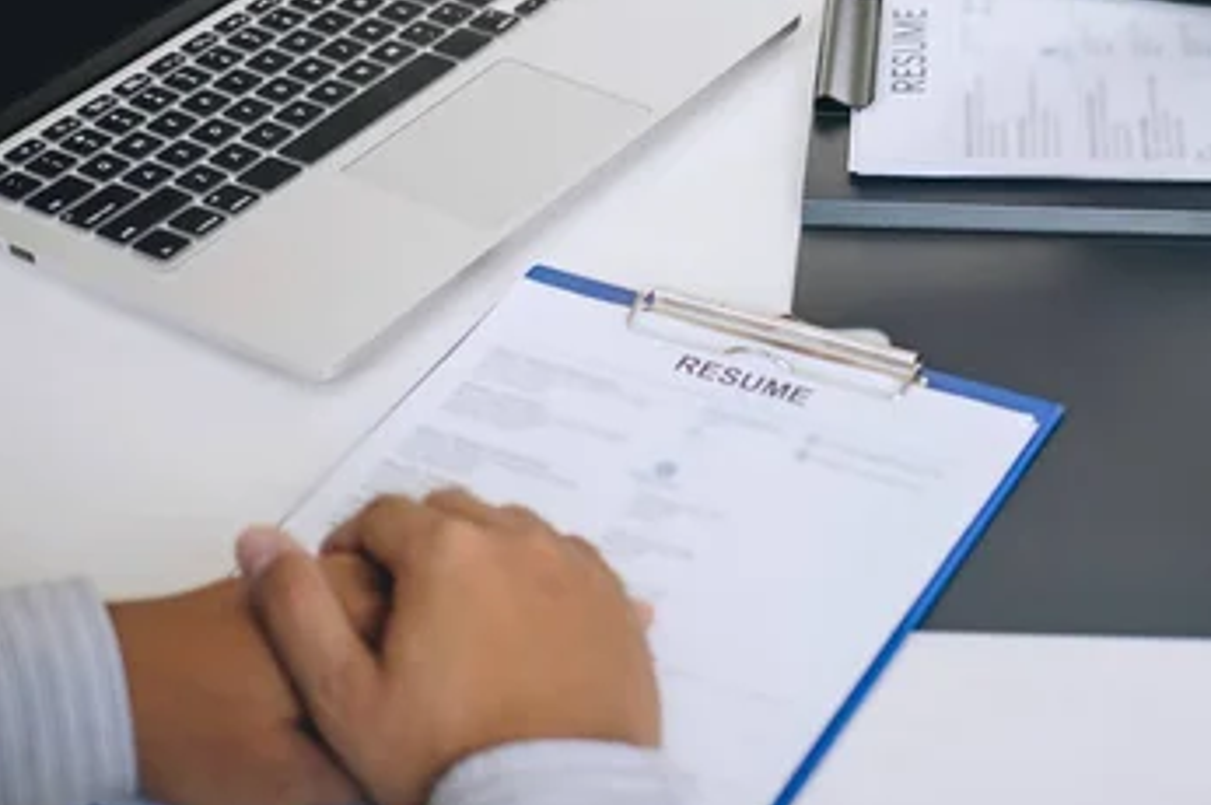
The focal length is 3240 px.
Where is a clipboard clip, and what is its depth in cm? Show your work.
Pixel: (785, 337)
Edges: (638, 299), (922, 376)
Apparent span = sqrt((922 - 638)^2 + (376 - 299)^2) = 294 px
Actual span: about 10.3 cm
Depth = focal length * actual span / apparent span = 3240 * 10.3 / 294 = 113.5 cm
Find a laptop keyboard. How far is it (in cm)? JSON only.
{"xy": [278, 78], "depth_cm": 124.3}
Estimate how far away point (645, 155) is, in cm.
124.4
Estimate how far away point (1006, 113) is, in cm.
124.2
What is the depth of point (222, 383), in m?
1.15
